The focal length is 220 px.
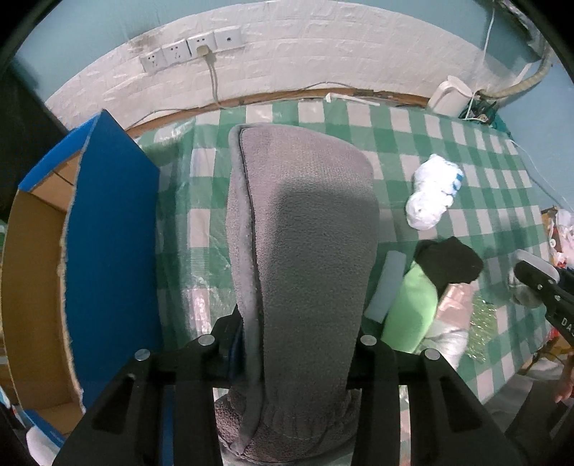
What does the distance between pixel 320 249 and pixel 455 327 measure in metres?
0.151

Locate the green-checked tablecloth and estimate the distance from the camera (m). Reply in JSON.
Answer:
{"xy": [390, 143], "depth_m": 0.225}

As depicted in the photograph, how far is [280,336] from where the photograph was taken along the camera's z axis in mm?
73

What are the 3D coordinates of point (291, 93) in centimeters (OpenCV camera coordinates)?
(2.0, -56.3, 69.8)

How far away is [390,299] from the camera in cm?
17.8

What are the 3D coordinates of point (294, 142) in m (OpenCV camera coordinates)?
(0.005, -0.062, 0.127)

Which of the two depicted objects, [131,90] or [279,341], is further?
[131,90]

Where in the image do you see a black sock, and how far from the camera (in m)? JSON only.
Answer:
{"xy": [448, 263], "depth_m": 0.159}

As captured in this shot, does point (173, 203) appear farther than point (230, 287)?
Yes

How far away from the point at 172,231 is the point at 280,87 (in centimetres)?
74.4

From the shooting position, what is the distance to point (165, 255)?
0.618 ft

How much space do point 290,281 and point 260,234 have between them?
29 millimetres

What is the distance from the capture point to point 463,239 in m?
0.207

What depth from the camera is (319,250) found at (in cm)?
8.2

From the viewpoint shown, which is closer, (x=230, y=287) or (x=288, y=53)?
(x=230, y=287)

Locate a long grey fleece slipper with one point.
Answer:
(301, 229)

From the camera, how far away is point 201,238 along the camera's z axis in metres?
0.180

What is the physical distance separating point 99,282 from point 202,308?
85mm

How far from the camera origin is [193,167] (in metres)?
0.198

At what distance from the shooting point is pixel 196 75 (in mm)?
545
